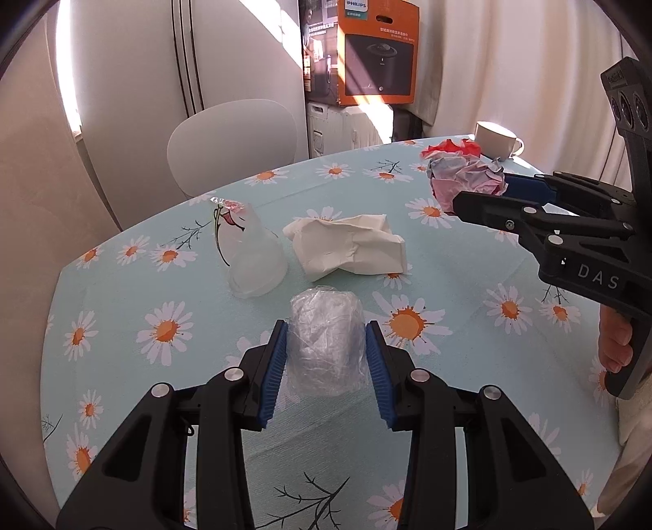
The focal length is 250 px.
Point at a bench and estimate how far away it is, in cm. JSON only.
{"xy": [122, 293], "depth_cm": 20.4}
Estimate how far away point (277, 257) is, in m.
0.194
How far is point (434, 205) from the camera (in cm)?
29.0
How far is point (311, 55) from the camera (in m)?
0.789
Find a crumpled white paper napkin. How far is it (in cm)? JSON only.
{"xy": [351, 248], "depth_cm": 19.7}
